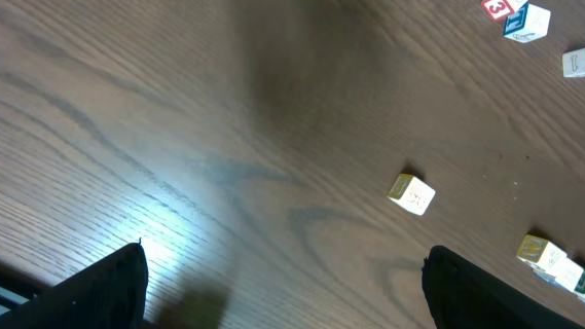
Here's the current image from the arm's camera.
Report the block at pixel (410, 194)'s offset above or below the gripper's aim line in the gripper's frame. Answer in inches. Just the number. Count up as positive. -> -4.9
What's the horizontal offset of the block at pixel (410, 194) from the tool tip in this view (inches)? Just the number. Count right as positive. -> 5.0
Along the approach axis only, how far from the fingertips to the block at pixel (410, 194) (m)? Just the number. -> 0.213
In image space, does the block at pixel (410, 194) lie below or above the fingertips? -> above
